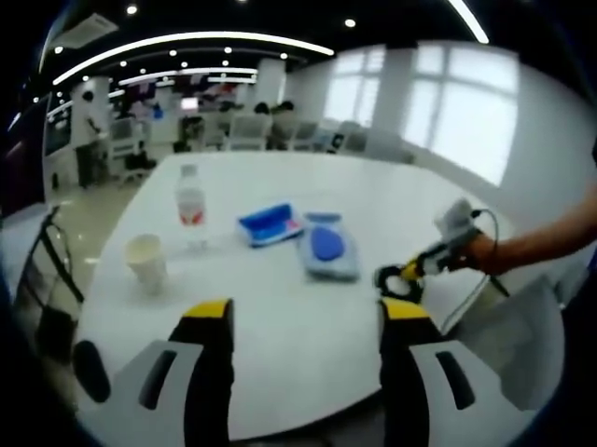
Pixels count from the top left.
(1) How far is the surface at (193, 131) from me, looking through this camera? Answer in centimeters. Number only.
Solution: 332.5
(2) Quick check: how far is the flat plastic packet at (328, 247) from the surface at (162, 169)? Answer in centimeters. Number only.
Solution: 77.5
(3) please estimate depth for the blue open case at (268, 223)
Answer in centimeters. Number only.
Solution: 44.1
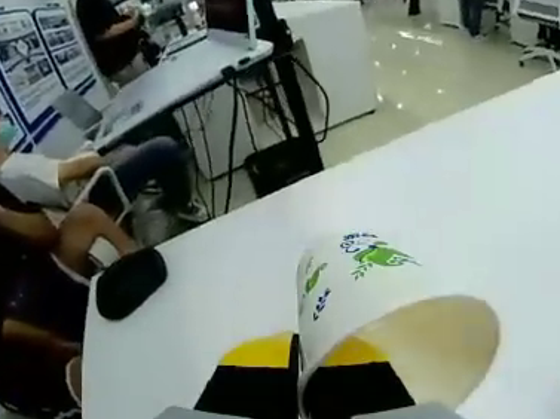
(4) How far is the surface at (370, 153) from me, looking through this camera? Answer in centimeters. Number only.
Solution: 36.7
(5) Quick check: how far is the surface at (525, 122) from the surface at (470, 54)? Answer in centimeters. Number only.
Solution: 277.5
(6) please estimate depth for the surface at (525, 122)
Answer in centimeters. Number only.
Solution: 31.7
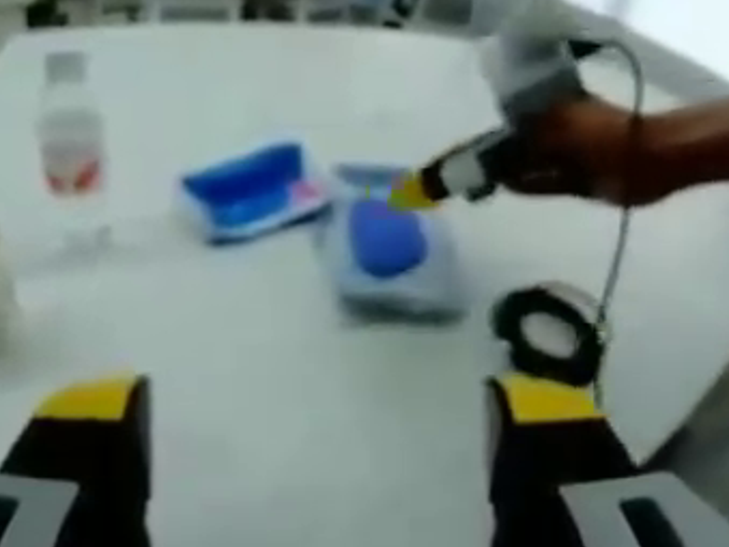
(7) How far is the glossy blue tissue pack at (256, 190) from me, looking through this camera? Answer in centimeters. Number only.
Solution: 43.0
(8) Quick check: how far is the white table at (323, 526) from the glossy blue tissue pack at (256, 190)? Answer in centimeters. Number only.
Solution: 31.1
(9) please estimate depth for the white table at (323, 526)
Answer in centimeters. Number only.
Solution: 23.3
